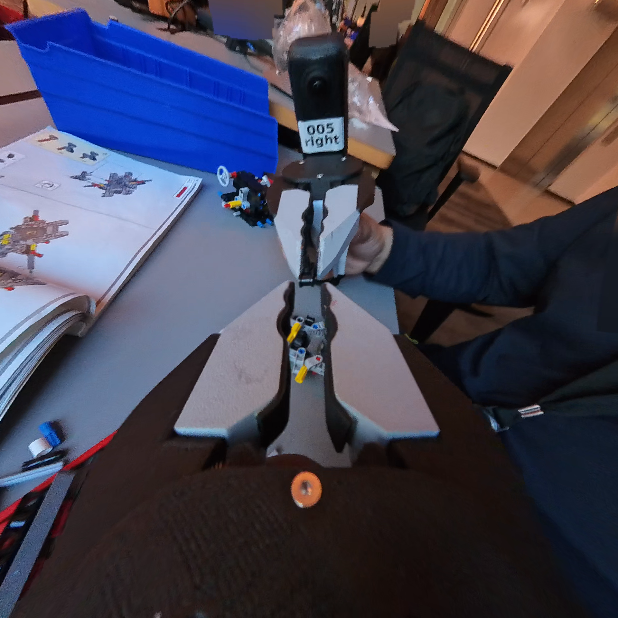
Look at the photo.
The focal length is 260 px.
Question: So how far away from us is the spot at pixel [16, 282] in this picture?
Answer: Roughly 6.8 in

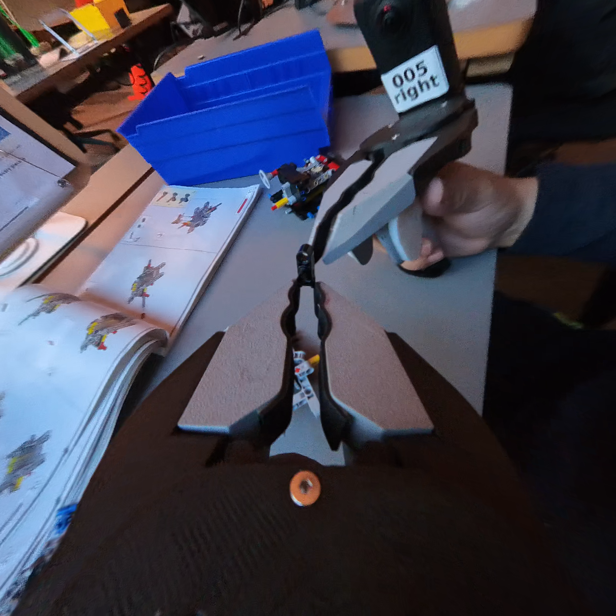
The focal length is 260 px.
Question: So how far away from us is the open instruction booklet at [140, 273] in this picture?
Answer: Roughly 13.4 in

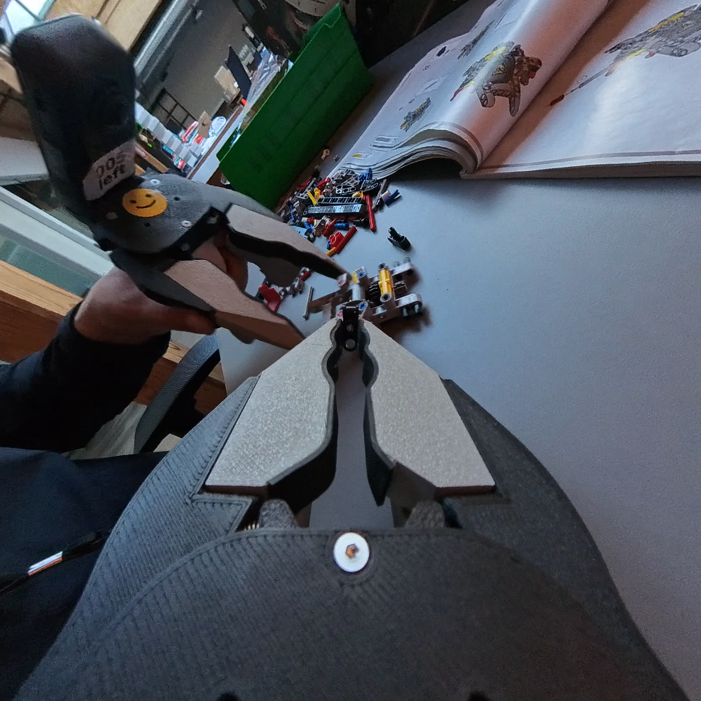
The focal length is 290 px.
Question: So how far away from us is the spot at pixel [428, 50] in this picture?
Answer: Roughly 15.7 in

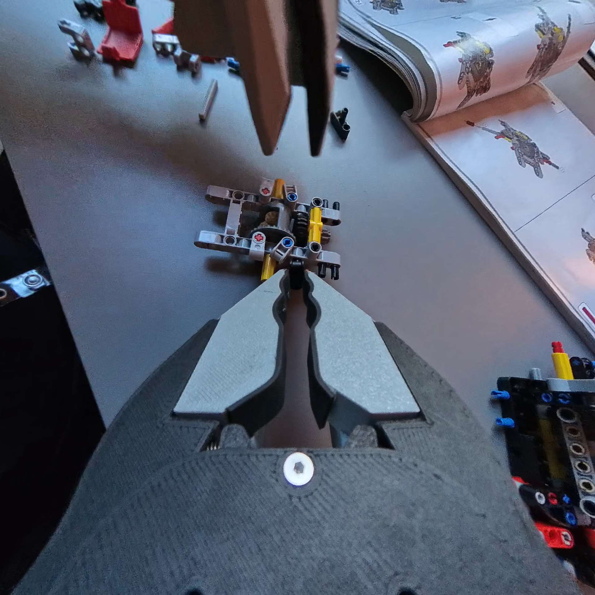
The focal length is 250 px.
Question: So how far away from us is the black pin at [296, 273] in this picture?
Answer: Roughly 5.7 in

